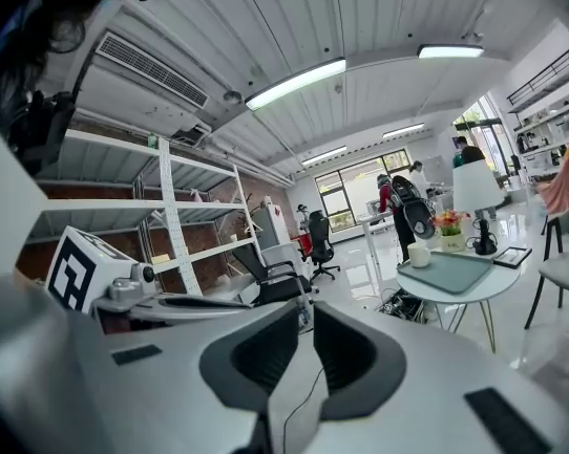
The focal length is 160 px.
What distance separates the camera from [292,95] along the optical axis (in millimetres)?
1983

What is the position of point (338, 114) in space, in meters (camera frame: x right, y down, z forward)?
(1.028, -2.242, 2.630)

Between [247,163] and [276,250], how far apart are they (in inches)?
84.48

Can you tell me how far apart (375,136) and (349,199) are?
6.844ft

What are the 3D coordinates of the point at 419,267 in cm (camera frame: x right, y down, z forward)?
(56.0, 17.7, 51.9)

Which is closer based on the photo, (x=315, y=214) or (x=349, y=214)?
(x=315, y=214)

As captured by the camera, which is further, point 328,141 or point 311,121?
point 328,141

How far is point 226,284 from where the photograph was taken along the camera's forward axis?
5.902ft

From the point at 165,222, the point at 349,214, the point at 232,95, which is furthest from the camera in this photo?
the point at 349,214

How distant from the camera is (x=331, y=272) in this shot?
2.815m

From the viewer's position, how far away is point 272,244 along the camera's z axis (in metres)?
2.717

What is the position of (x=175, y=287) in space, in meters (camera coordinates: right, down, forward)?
(-1.213, 0.669, 1.549)

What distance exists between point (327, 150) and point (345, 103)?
1850 mm

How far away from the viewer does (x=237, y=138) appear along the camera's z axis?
2.741 metres

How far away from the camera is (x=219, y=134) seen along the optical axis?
246.5 centimetres

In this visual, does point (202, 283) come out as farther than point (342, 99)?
No

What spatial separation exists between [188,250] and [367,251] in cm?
333.8

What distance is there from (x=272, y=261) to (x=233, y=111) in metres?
2.150

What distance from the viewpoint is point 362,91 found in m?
2.013

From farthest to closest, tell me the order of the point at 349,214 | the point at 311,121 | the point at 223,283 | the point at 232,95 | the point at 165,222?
the point at 349,214 → the point at 311,121 → the point at 223,283 → the point at 232,95 → the point at 165,222

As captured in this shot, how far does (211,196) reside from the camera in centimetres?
236.3

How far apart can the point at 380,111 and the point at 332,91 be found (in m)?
1.502

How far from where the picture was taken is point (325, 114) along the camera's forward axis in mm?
2579
